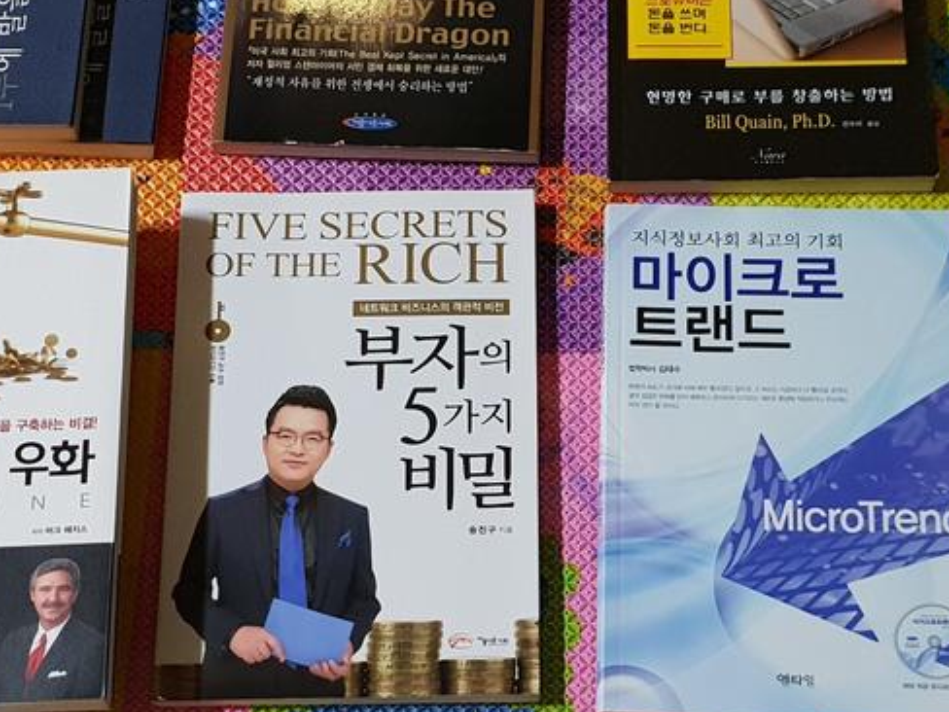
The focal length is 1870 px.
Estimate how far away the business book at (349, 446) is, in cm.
77.7
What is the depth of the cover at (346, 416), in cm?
77.7
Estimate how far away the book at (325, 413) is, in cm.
77.7
